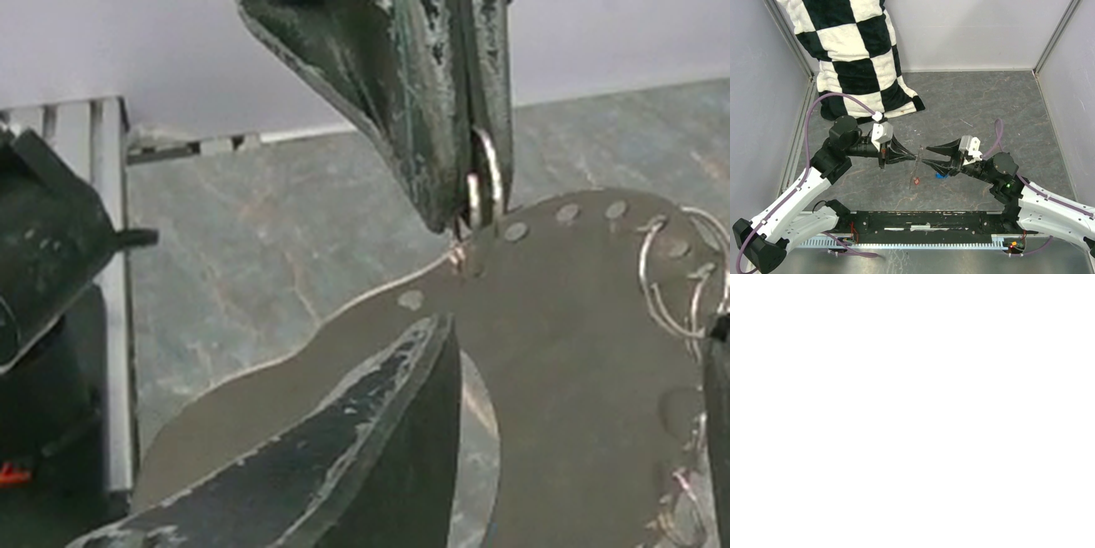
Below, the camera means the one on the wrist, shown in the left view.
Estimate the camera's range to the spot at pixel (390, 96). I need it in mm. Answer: Around 182 millimeters.
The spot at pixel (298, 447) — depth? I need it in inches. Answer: 4.0 inches.
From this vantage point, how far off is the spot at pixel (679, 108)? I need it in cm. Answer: It's 75.8 centimeters away.
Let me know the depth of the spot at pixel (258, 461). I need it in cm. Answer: Somewhere near 9.8 centimeters.
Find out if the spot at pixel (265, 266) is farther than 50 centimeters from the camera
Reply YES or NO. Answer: YES
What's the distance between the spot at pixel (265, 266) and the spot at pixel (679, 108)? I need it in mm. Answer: 323 millimeters
